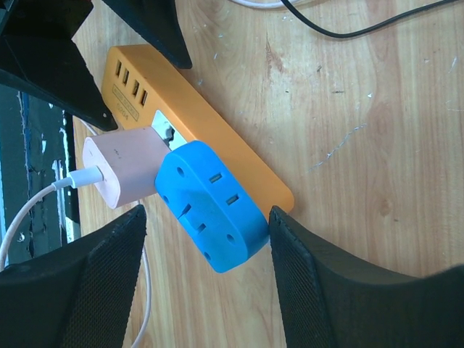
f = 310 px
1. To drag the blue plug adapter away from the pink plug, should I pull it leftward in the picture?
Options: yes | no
no
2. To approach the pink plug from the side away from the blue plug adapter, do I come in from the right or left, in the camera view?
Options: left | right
left
